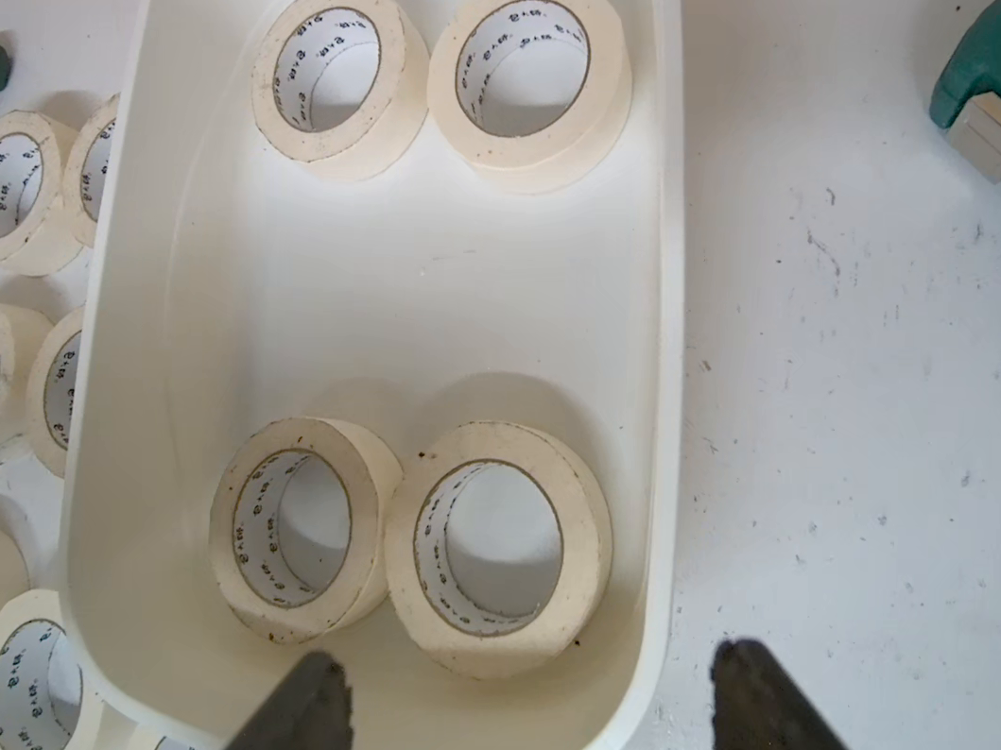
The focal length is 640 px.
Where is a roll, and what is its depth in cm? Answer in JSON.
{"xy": [344, 42], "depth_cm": 44.5}
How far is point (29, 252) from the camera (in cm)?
47.6
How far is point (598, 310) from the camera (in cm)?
36.2
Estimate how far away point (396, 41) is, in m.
0.392
